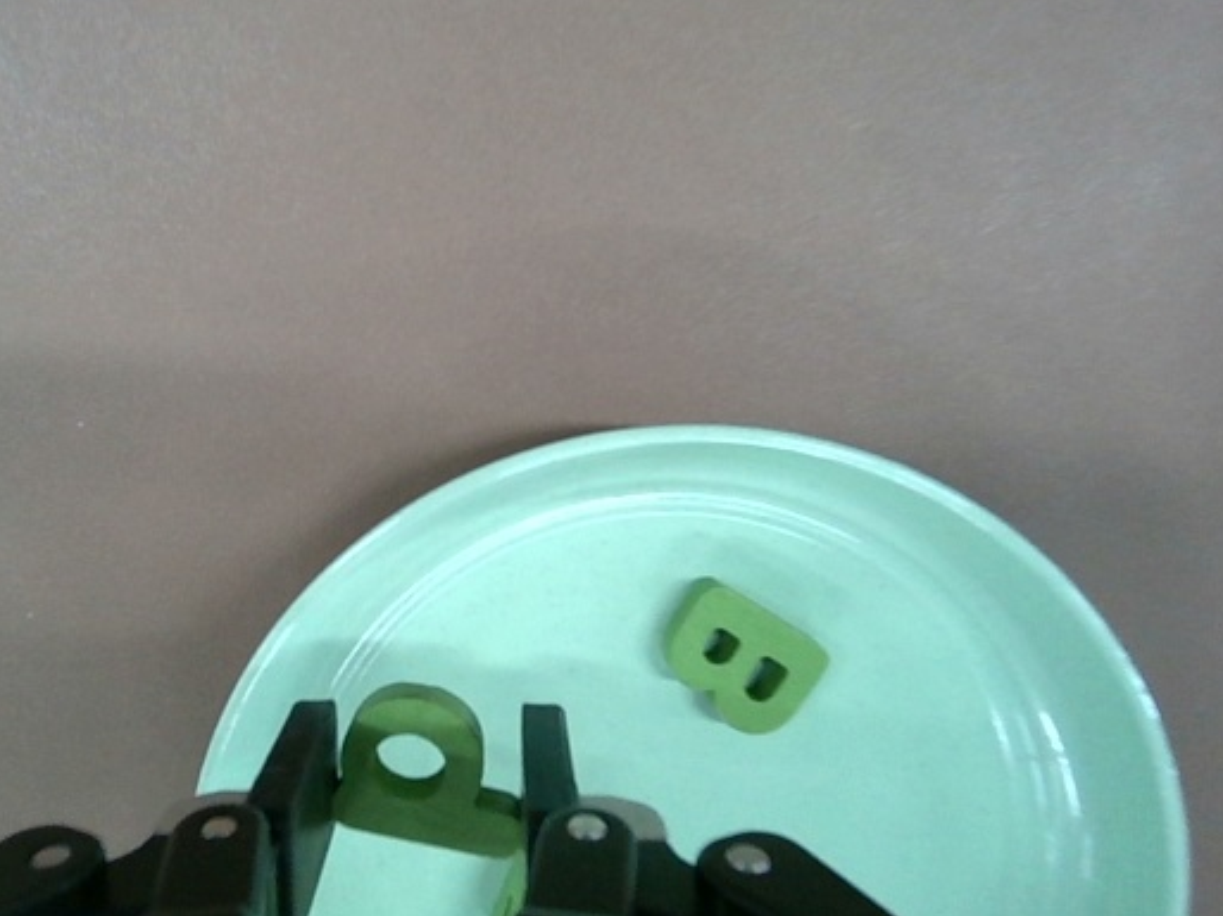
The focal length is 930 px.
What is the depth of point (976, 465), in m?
0.195
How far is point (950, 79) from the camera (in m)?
0.184
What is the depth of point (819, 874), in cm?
10.7
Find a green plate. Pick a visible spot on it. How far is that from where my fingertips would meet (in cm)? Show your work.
Where the fingertips would meet: pixel (425, 789), depth ≈ 16.4 cm
Green plate: pixel (976, 764), depth ≈ 19.7 cm
Forward = object depth - fingertip depth = 19.7 - 16.4 = 3.3 cm
Right of the fingertips ≈ 11.7 cm
Down from the fingertips ≈ 0.8 cm
Total distance = √(forward² + right² + down²) = √(3.3² + 11.7² + 0.8²) = 12.2 cm
